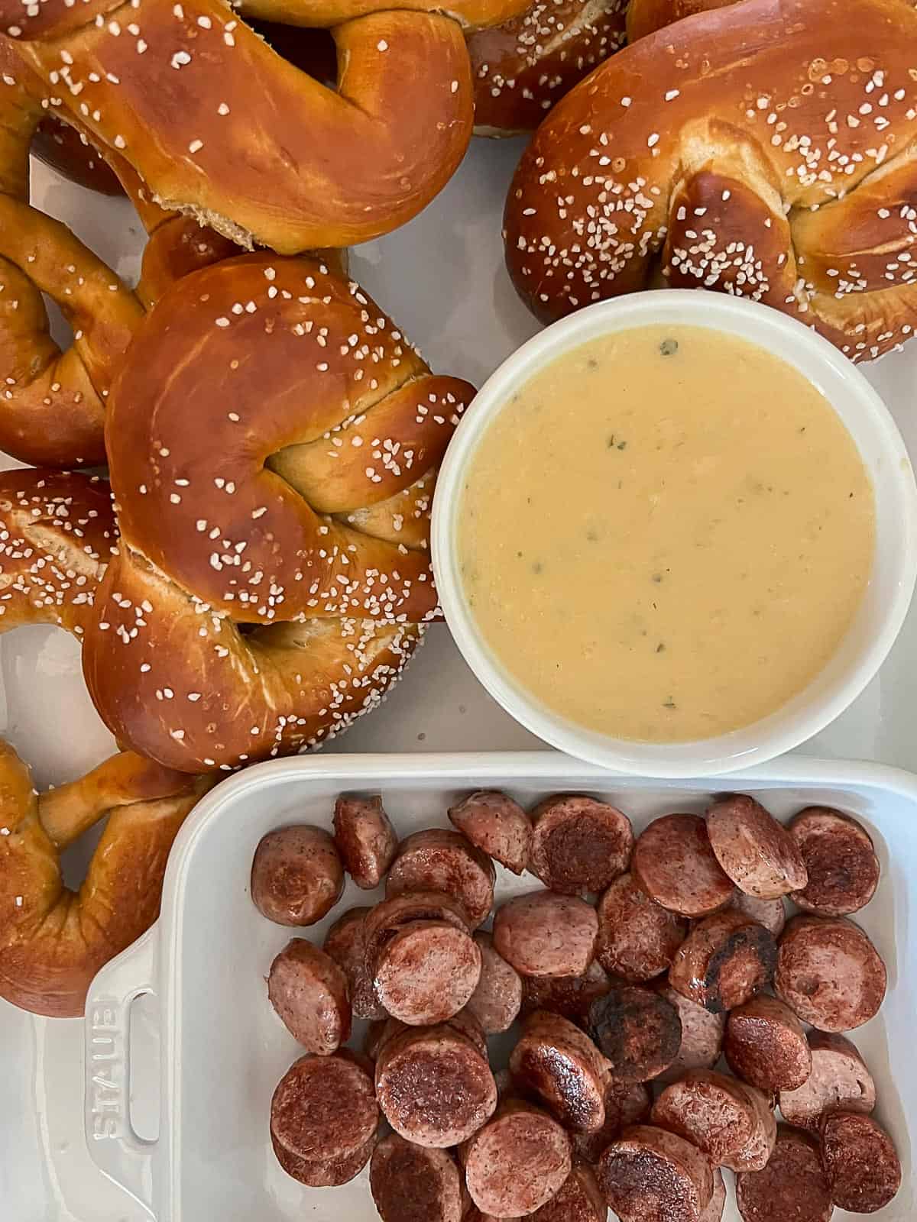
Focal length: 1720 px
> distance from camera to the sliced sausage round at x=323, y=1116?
43.9 centimetres.
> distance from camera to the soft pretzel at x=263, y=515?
40.5 centimetres.
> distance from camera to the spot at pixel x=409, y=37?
39.0 centimetres.
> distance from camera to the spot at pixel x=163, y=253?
42.5 centimetres.
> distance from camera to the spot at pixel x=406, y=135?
39.0 centimetres.
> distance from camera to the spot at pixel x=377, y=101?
38.8 centimetres.
